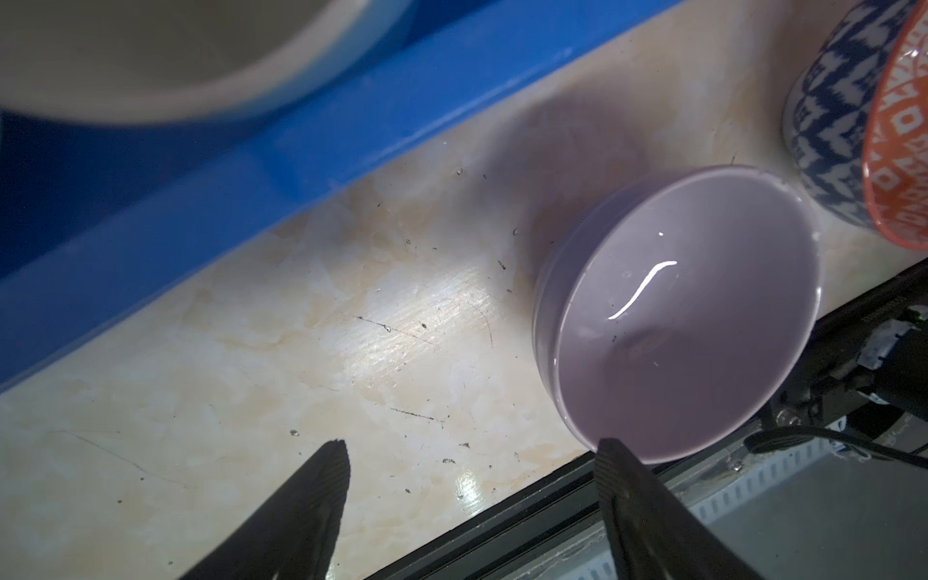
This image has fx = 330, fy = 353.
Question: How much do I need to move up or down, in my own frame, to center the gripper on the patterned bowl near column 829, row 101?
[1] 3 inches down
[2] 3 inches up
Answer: [2] 3 inches up

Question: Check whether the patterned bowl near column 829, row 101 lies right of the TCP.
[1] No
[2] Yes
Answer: [2] Yes

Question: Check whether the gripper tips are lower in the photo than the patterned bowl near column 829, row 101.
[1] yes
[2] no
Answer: [1] yes

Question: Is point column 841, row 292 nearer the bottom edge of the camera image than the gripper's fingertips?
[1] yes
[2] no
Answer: [2] no

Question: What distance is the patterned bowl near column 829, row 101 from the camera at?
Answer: 5 inches

